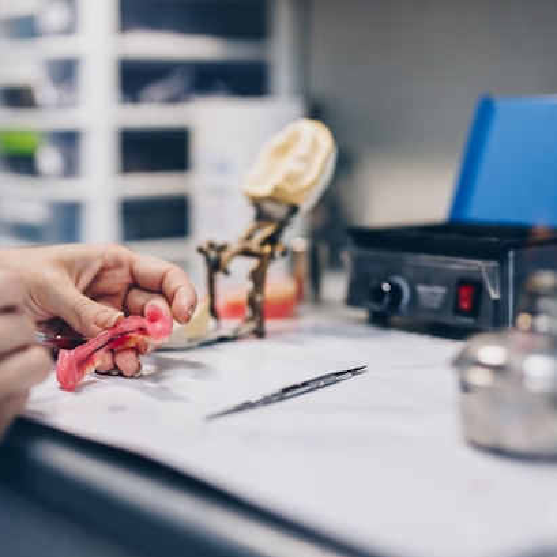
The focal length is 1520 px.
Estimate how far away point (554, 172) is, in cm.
119.1
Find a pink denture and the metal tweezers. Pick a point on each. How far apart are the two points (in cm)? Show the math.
Pink denture: pixel (110, 342), depth ≈ 95.9 cm
Metal tweezers: pixel (290, 391), depth ≈ 92.1 cm
Offset in the image plane ≈ 11.3 cm
Depth offset = 95.9 - 92.1 = 3.8 cm
Distance = sqrt(offset in the image plane^2 + depth offset^2) = sqrt(11.3^2 + 3.8^2) = 11.9 cm
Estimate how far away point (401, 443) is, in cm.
83.0
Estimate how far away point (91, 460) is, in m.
0.838
